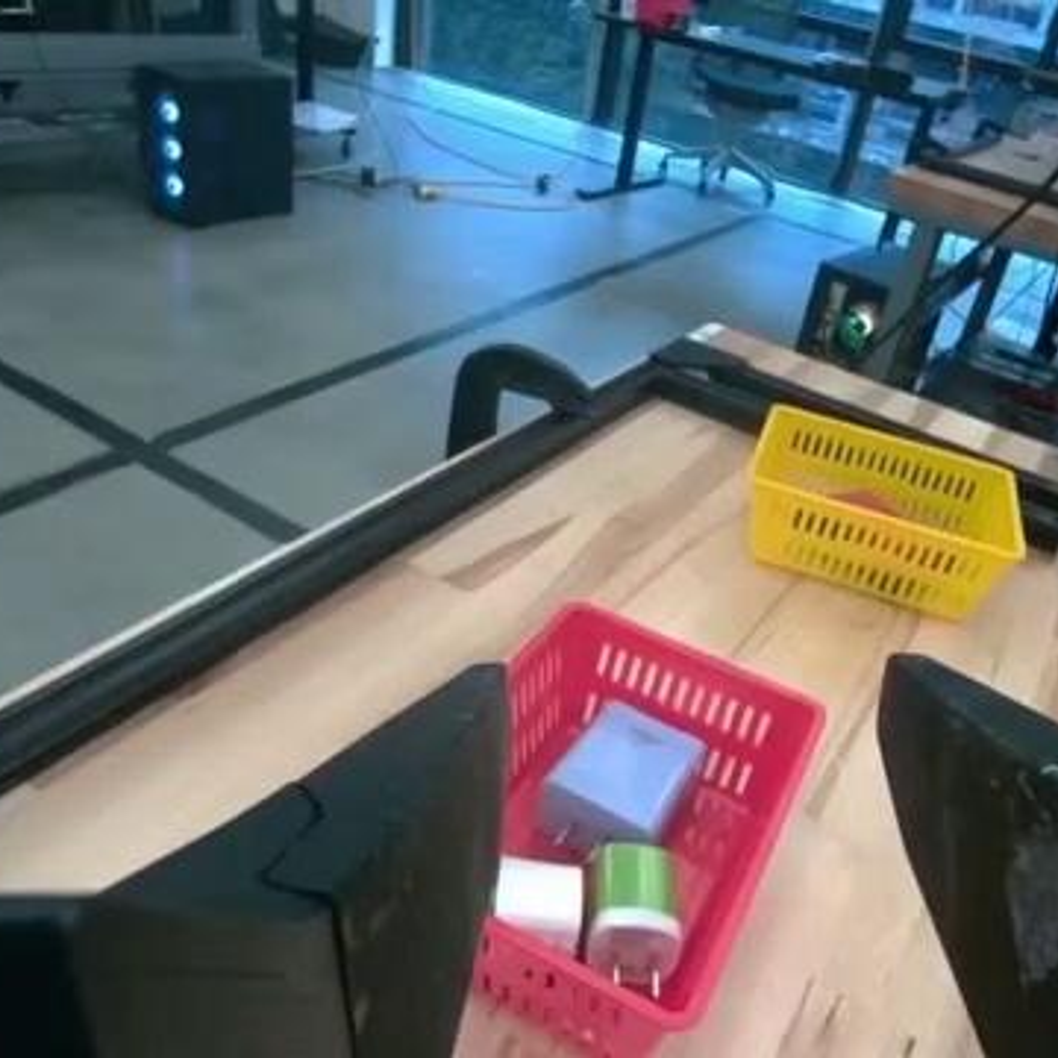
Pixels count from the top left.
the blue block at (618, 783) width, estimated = 44 millimeters
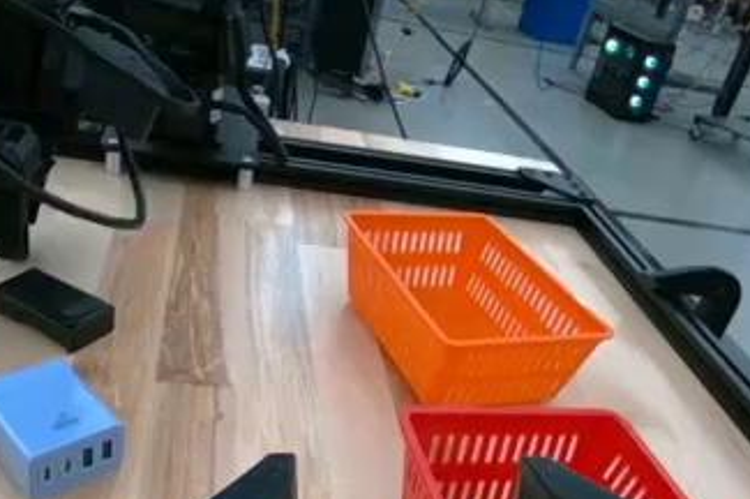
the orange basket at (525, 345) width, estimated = 169 millimeters
